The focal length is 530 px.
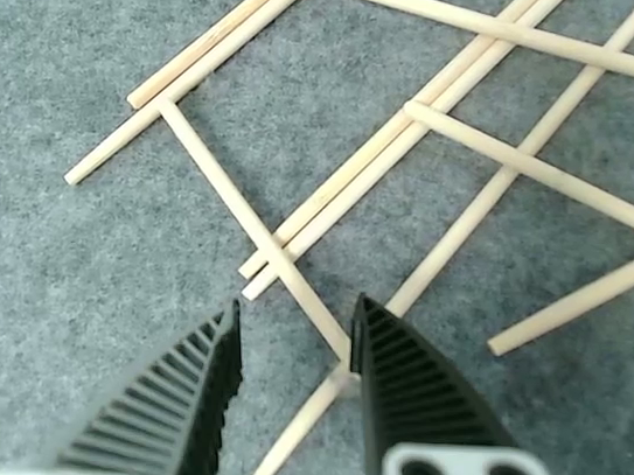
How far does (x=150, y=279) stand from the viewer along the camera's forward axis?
0.170 meters

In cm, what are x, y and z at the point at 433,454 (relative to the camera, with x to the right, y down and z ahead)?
(1.6, 3.1, 7.6)

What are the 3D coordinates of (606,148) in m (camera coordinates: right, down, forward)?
(0.089, -0.027, 0.166)

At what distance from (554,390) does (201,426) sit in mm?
105

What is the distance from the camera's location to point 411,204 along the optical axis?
168 mm

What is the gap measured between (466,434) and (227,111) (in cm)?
13.3

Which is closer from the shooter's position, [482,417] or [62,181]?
[482,417]

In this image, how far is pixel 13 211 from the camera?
180 mm

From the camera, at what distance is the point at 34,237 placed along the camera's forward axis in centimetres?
17.7

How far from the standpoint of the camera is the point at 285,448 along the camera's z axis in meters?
0.154

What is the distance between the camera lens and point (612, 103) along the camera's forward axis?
0.169 meters

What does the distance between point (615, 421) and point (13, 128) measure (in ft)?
0.705

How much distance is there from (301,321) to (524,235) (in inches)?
2.85

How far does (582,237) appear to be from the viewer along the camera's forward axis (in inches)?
6.34

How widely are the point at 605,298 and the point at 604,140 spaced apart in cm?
4.9

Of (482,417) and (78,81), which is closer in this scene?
(482,417)

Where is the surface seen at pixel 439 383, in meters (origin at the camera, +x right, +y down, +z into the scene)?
(0.022, 0.027, 0.098)

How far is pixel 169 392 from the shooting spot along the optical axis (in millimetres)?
96

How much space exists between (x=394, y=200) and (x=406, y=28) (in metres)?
0.061

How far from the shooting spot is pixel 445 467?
7.4 cm

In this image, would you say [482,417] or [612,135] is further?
[612,135]
